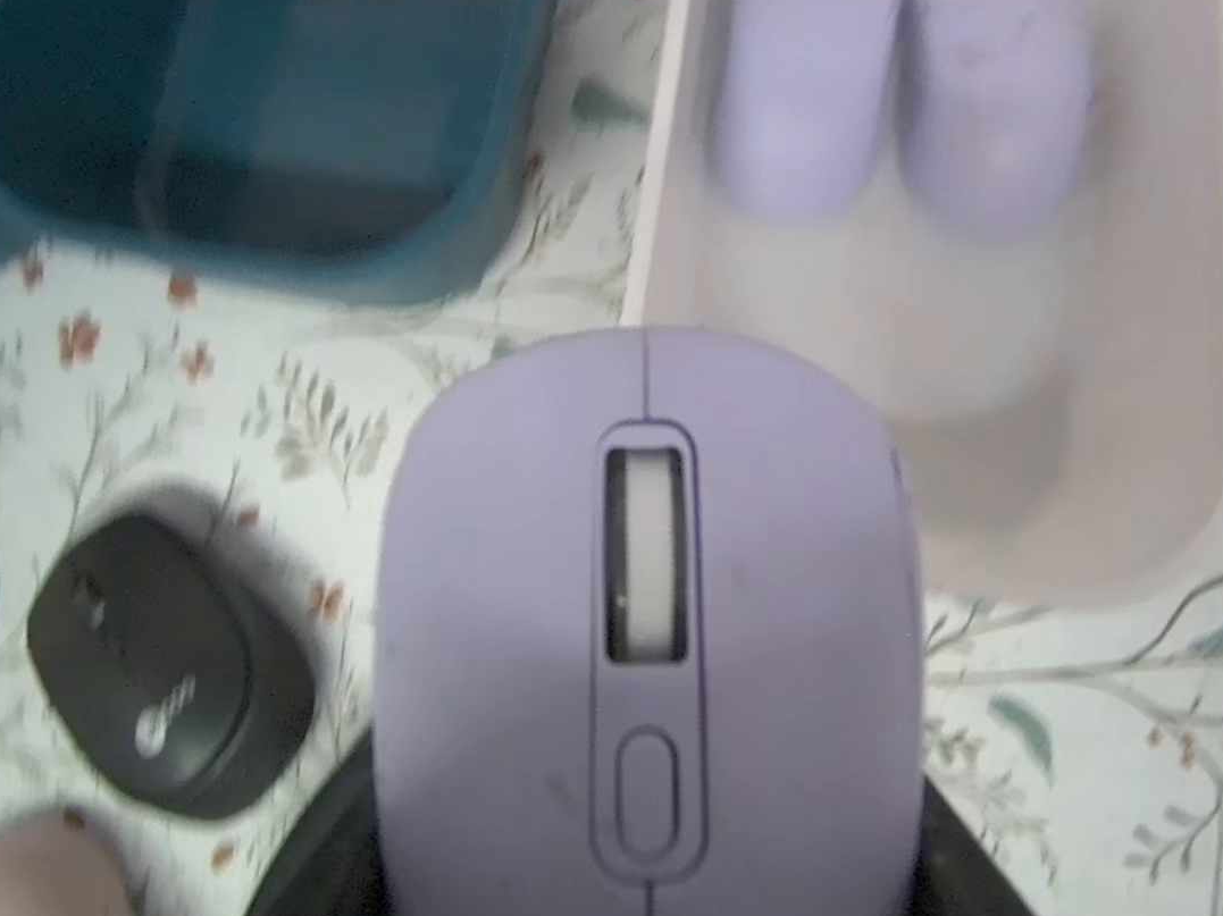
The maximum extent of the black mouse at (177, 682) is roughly 10 cm.
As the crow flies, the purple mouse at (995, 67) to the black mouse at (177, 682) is 31 cm.
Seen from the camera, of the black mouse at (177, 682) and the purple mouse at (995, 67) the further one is the purple mouse.
